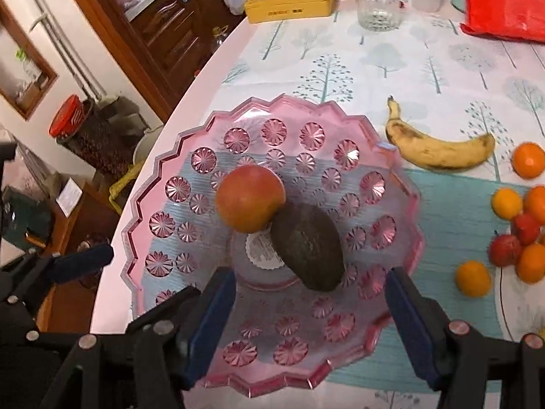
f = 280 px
What's the distance to the dark avocado at <305, 237> from the camera position?
A) 0.224 m
B) 0.351 m
A

how long the dark avocado at <305, 237> in real life
A) 0.166 m
B) 0.079 m
C) 0.241 m
D) 0.114 m
B

Which is at a greater distance from the camera, the yellow fruit at <472, 276> or the banana at <419, 148>?
A) the yellow fruit
B) the banana
B

Before I do anything, I need to know how wide the dark avocado at <305, 237> is.
A) 0.027 m
B) 0.052 m
B

